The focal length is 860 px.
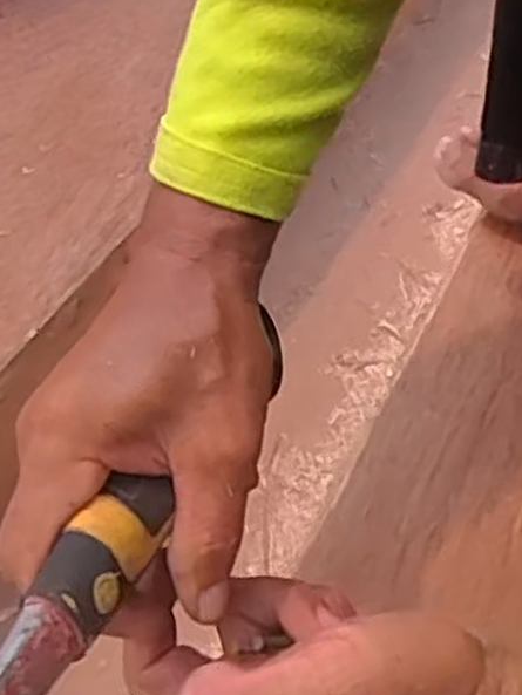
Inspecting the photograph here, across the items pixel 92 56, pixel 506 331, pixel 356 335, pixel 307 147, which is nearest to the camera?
pixel 307 147

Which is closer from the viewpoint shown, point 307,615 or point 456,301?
point 307,615

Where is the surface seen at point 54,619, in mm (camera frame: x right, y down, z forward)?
(-58, 74, 247)

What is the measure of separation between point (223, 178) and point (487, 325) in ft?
1.154

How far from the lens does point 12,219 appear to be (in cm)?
57.7

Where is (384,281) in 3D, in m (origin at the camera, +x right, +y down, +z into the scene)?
(0.121, -0.067, 0.867)

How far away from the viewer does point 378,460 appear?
0.521 m

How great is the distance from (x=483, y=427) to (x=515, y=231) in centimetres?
17.1

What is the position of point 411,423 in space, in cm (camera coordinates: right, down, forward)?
(8.9, 4.3, 53.8)

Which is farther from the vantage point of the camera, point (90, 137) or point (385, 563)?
point (90, 137)

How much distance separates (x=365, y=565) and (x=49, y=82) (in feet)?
1.441

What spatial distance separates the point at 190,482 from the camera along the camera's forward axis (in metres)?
0.279

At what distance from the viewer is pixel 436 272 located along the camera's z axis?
0.881 meters

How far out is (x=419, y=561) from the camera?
0.492 metres

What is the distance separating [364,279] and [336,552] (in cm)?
42.7

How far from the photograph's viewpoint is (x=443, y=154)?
2.071ft

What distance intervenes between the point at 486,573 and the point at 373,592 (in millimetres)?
62

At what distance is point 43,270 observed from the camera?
562 mm

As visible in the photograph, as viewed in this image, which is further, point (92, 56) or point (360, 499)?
point (92, 56)

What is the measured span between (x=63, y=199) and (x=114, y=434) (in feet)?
1.214

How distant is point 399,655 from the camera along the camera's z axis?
0.891 feet

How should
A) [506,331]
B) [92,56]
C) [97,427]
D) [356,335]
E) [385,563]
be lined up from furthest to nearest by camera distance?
[356,335], [92,56], [506,331], [385,563], [97,427]

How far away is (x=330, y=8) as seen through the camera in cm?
27.6
